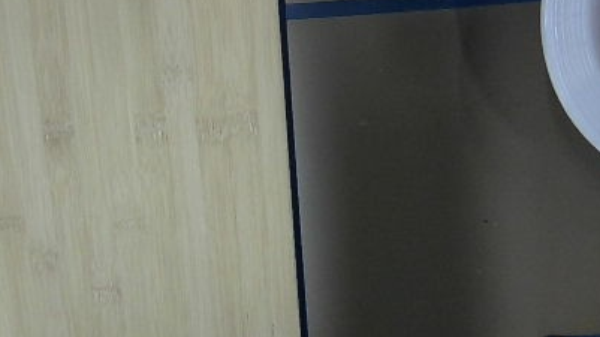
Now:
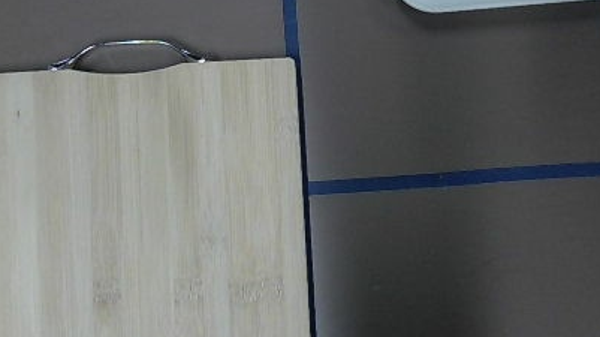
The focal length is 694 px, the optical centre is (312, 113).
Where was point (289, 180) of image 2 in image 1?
[263, 1]
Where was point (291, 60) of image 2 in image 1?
out of view
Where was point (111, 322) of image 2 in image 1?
[66, 163]
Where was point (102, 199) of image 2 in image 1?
[44, 25]
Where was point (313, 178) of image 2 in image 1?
[291, 0]
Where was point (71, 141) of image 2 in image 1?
out of view
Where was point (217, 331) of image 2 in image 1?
[186, 171]
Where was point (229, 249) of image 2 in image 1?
[195, 81]
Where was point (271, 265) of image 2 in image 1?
[244, 99]
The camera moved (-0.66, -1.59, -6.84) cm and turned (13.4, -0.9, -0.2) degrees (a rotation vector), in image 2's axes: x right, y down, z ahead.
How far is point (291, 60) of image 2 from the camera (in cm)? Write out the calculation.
In image 1: out of view, so can't triangulate
Estimated depth ≈ 49.6 cm
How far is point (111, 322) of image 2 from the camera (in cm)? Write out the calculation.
In image 1: (66, 163)
Lens distortion: small
Without the rotation = (66, 163) rotated by (-13.4, 0.9, 0.2) degrees = (67, 330)
Shift in x = 67 − 111 = -44 px
Pixels from centre = 67 − 312 = -245 px
Depth = (focal length × move right − pixels from centre × move ahead) ÷ shift = (694 × (-0.66) − (-245) × (-6.84)) ÷ (-44) = (-458.04 − 1675.8) ÷ (-44) = -2133.84 ÷ (-44) = 48.5 cm
